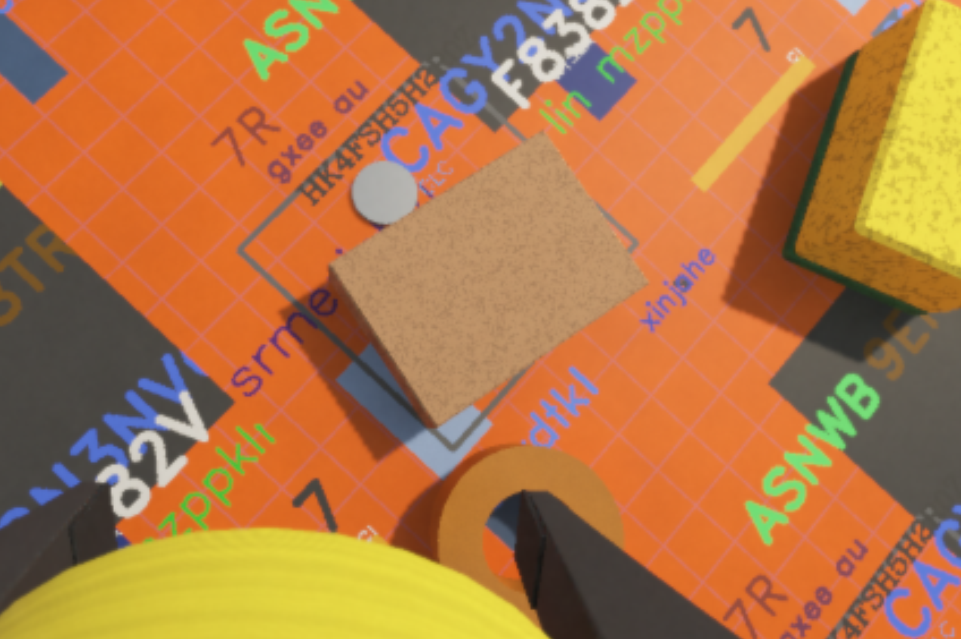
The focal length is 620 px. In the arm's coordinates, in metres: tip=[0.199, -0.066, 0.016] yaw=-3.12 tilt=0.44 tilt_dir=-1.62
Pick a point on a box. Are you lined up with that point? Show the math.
Box: pixel (486, 279)
Where the gripper would land: (327, 485)
Offset right in the image: about 0.048 m
Offset up in the image: about 0.068 m
Image right, in the arm's axes = (cos(yaw), sin(yaw)) = (cos(-3.12), sin(-3.12)) = (-1.000, -0.022)
Image up, in the arm's axes = (-sin(yaw), cos(yaw)) = (0.022, -1.000)
Move = offset right * image right + offset up * image up = 0.048 * (-1.000, -0.022) + 0.068 * (0.022, -1.000) = (-0.047, -0.069) m
Goal = tip + move = (0.199, -0.066) + (-0.047, -0.069) = (0.152, -0.135) m
Length of the move = sqrt((-0.047)^2 + (-0.069)^2) = 0.083 m
Lined up (within 0.02 m)? 0.083 >= 0.02, so no
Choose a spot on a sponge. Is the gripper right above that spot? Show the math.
Sponge: pixel (898, 168)
Where the gripper would land: (327, 485)
Offset right in the image: about 0.180 m
Offset up in the image: about 0.108 m
Image right, in the arm's axes = (cos(yaw), sin(yaw)) = (cos(-3.12), sin(-3.12)) = (-1.000, -0.022)
Image up, in the arm's axes = (-sin(yaw), cos(yaw)) = (0.022, -1.000)
Move = offset right * image right + offset up * image up = 0.180 * (-1.000, -0.022) + 0.108 * (0.022, -1.000) = (-0.178, -0.112) m
Goal = tip + move = (0.199, -0.066) + (-0.178, -0.112) = (0.021, -0.178) m
Length of the move = sqrt((-0.178)^2 + (-0.112)^2) = 0.210 m
Lined up (within 0.02 m)? 0.210 >= 0.02, so no
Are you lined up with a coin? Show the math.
Coin: pixel (384, 193)
Where the gripper would land: (327, 485)
Offset right in the image: about 0.016 m
Offset up in the image: about 0.104 m
Image right, in the arm's axes = (cos(yaw), sin(yaw)) = (cos(-3.12), sin(-3.12)) = (-1.000, -0.022)
Image up, in the arm's axes = (-sin(yaw), cos(yaw)) = (0.022, -1.000)
Move = offset right * image right + offset up * image up = 0.016 * (-1.000, -0.022) + 0.104 * (0.022, -1.000) = (-0.014, -0.104) m
Goal = tip + move = (0.199, -0.066) + (-0.014, -0.104) = (0.185, -0.170) m
Length of the move = sqrt((-0.014)^2 + (-0.104)^2) = 0.105 m
Lined up (within 0.02 m)? 0.105 >= 0.02, so no
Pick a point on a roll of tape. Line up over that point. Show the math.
Roll of tape: pixel (499, 479)
Where the gripper would land: (327, 485)
Offset right in the image: about 0.054 m
Offset up in the image: about 0.005 m
Image right, in the arm's axes = (cos(yaw), sin(yaw)) = (cos(-3.12), sin(-3.12)) = (-1.000, -0.022)
Image up, in the arm's axes = (-sin(yaw), cos(yaw)) = (0.022, -1.000)
Move = offset right * image right + offset up * image up = 0.054 * (-1.000, -0.022) + 0.005 * (0.022, -1.000) = (-0.054, -0.006) m
Goal = tip + move = (0.199, -0.066) + (-0.054, -0.006) = (0.145, -0.072) m
Length of the move = sqrt((-0.054)^2 + (-0.006)^2) = 0.054 m
Lined up before the move (within 0.02 m)? 0.054 >= 0.02, so no
